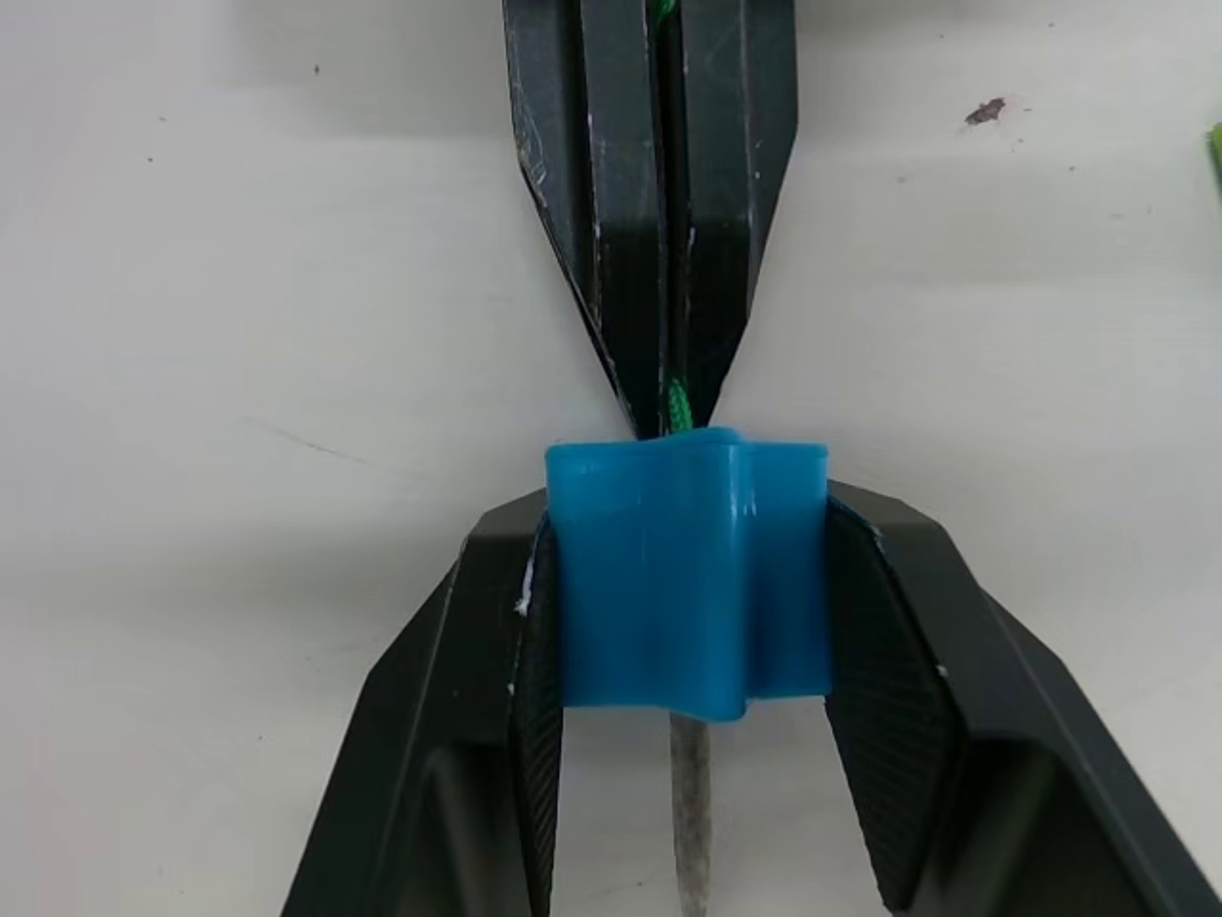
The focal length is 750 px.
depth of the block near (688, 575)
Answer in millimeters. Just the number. 77
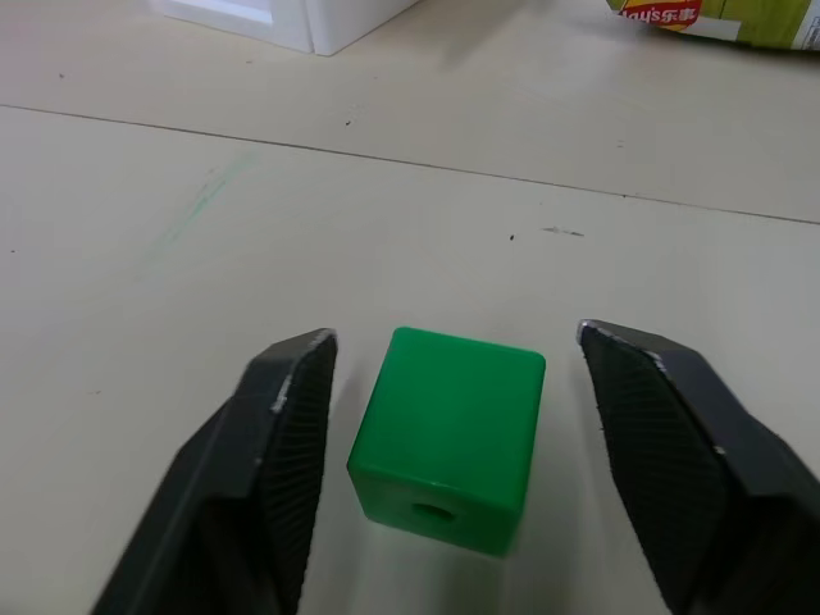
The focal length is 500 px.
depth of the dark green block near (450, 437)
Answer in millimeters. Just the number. 83
